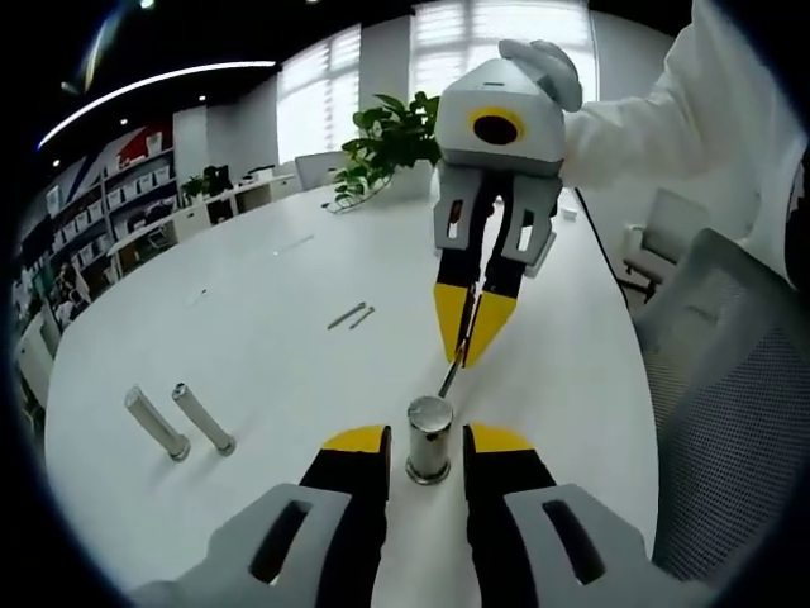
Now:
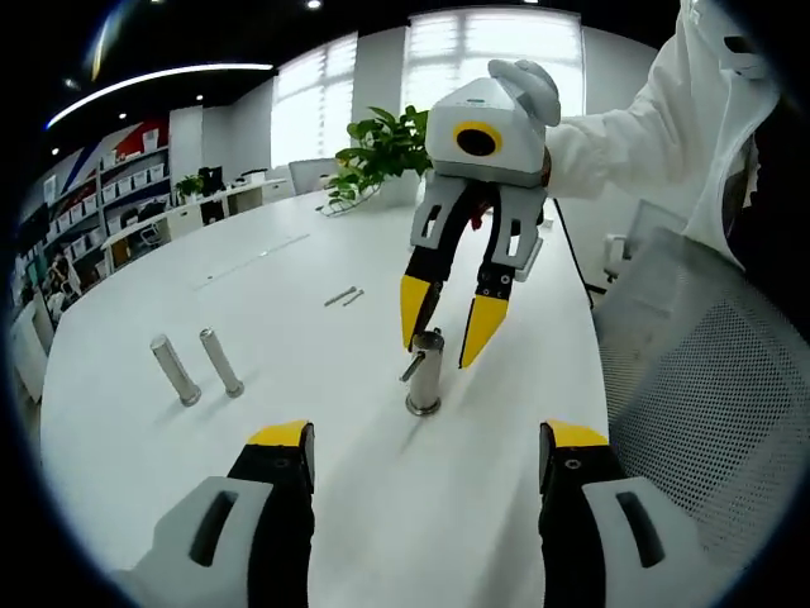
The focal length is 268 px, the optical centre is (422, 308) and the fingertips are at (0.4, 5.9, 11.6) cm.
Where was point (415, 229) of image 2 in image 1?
[439, 229]
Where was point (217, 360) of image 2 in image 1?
[198, 419]
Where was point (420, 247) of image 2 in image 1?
[448, 249]
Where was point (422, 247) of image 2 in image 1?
[450, 249]
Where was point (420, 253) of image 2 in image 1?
[450, 257]
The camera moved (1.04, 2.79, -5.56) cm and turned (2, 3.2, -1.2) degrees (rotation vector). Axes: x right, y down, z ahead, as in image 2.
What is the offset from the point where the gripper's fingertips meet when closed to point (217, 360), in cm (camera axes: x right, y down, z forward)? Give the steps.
In image 1: (198, 419)
Lens distortion: too large to triangulate
Estimated depth ≈ 16.0 cm
Right of the camera ≈ -15.9 cm
Down from the camera ≈ 4.0 cm
From the fingertips = (right, down, depth) - fingertips = (-15.9, 4.0, 16.0) - (0.4, 5.9, 11.6) = (-16.3, -1.9, 4.4) cm
Between the fingers? no
